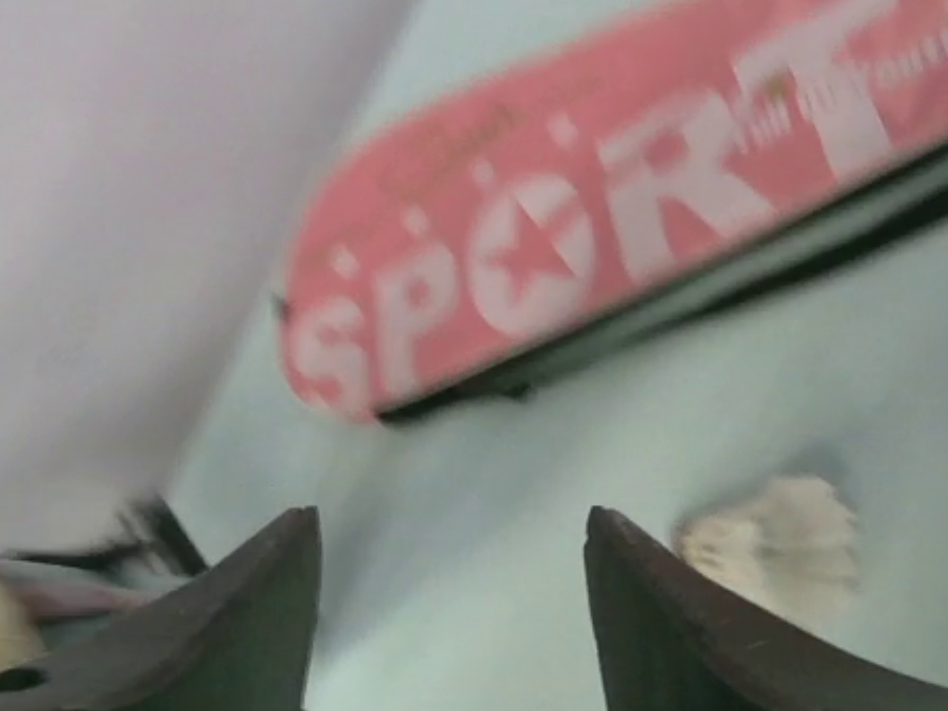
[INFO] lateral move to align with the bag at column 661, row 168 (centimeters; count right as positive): +11.7
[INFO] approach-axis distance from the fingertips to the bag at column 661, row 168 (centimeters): 32.9
